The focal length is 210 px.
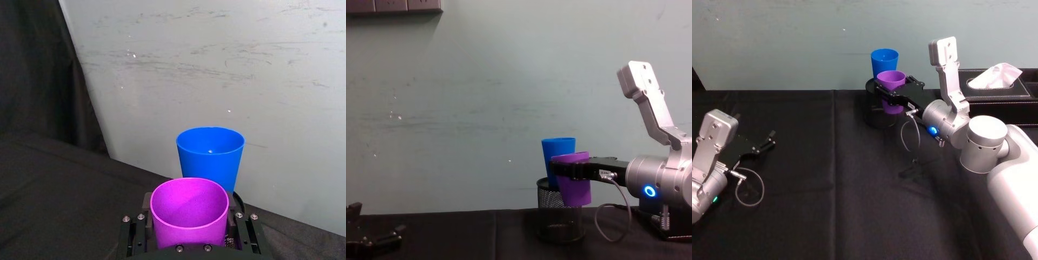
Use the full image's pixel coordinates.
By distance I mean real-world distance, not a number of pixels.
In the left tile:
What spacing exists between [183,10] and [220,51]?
0.138m

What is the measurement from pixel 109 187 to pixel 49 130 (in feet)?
1.566

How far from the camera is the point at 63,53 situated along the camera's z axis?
29.82 inches

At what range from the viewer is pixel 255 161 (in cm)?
60.4

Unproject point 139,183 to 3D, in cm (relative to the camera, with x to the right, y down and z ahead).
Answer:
(-6.4, 10.4, 41.7)

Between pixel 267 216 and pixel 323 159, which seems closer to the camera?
pixel 267 216

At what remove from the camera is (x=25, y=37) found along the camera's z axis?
64.5 centimetres

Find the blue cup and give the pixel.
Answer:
[210,154]

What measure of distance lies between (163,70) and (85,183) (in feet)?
1.265

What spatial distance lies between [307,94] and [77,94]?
760 millimetres

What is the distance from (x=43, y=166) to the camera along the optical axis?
492 millimetres

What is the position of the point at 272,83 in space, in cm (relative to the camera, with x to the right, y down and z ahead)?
(23.0, -10.7, 48.9)

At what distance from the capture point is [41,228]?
339mm

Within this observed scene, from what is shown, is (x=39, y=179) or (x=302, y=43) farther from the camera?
(x=39, y=179)

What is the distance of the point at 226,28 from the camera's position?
1.609ft

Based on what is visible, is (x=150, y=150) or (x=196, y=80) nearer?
(x=196, y=80)

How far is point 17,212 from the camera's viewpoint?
37.5cm

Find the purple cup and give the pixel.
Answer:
(189, 213)

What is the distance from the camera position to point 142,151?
87.2 centimetres
